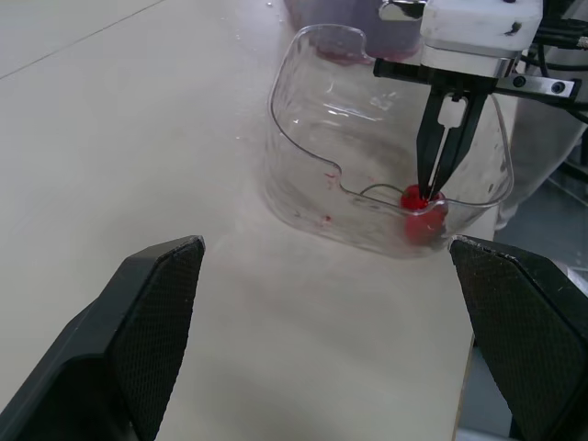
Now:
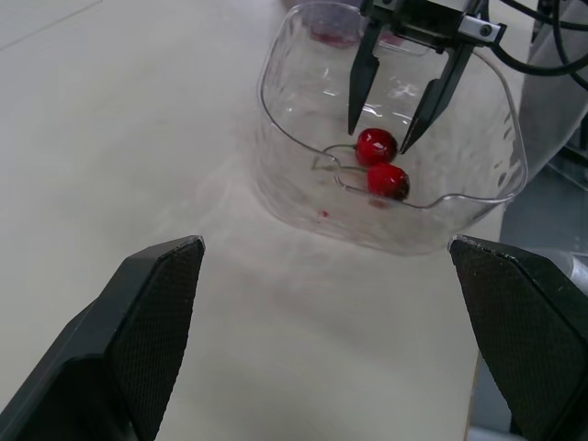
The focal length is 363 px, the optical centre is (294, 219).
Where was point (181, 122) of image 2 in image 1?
[196, 132]
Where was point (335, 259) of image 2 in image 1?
[337, 259]
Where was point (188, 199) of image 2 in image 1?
[203, 202]
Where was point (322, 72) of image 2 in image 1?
[327, 87]
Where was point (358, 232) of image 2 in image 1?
[359, 235]
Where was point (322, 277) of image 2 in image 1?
[325, 276]
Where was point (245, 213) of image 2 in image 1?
[255, 216]
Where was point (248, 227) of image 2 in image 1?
[257, 228]
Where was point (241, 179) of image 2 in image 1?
[251, 185]
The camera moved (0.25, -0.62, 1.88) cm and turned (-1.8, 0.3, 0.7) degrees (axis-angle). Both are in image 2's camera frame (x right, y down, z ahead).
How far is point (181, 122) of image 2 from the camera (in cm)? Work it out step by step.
Match in image 1: (196, 132)
Lens distortion: small
Corrected for the turn = (196, 132) rotated by (1.8, -0.3, -0.7) degrees = (192, 121)
Parallax in x = 192 - 181 = 11 px
Pixels from centre = 192 - 294 = -102 px
Depth = (focal length * move right - pixels from centre * move ahead) / parallax = (363 * 0.25 - (-102) * 1.88) / 11 = (90.75 - (-191.76)) / 11 = 282.51 / 11 = 25.7 cm
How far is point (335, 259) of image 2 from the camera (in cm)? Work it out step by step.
Match in image 1: (337, 259)
Lens distortion: small
Corrected for the turn = (337, 259) rotated by (1.8, -0.3, -0.7) degrees = (335, 247)
Parallax in y = 247 - 259 = -12 px
Pixels from centre = 247 - 219 = 28 px
Depth = (focal length * move down - pixels from centre * move ahead) / parallax = (363 * (-0.62) - 28 * 1.88) / (-12) = (-225.06 - 52.64) / (-12) = -277.7 / (-12) = 23.1 cm
